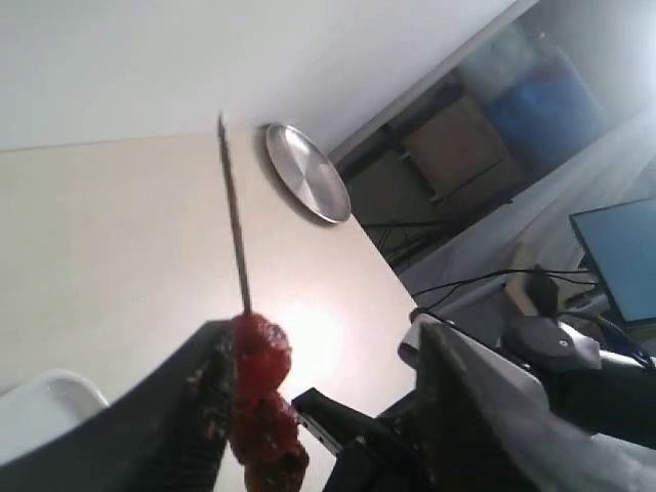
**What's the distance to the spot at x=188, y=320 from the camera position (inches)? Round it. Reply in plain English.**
From where the picture was taken, the spot at x=188, y=320 is about 19 in away.

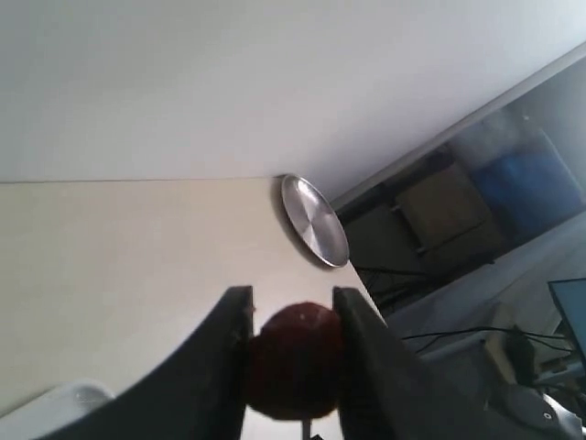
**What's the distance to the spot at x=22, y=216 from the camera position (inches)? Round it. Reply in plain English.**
From where the picture was taken, the spot at x=22, y=216 is about 15 in away.

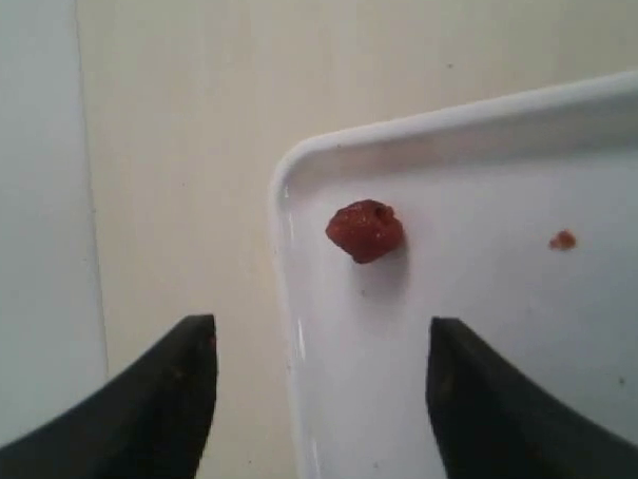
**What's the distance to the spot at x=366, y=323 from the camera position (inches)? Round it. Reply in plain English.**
From where the picture was taken, the spot at x=366, y=323 is about 8 in away.

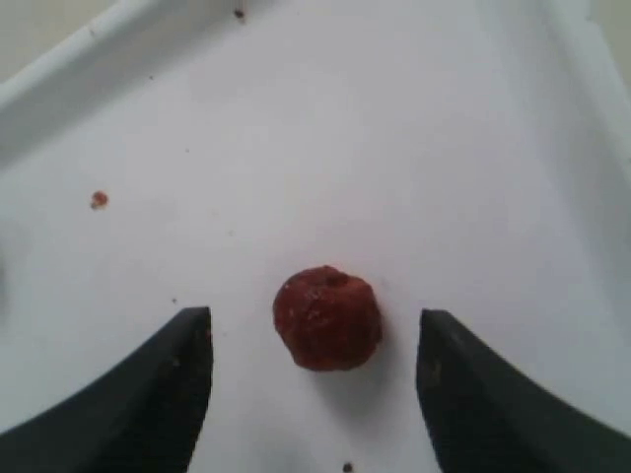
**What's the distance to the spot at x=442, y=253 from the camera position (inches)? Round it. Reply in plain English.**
From where the picture was taken, the spot at x=442, y=253 is about 5 in away.

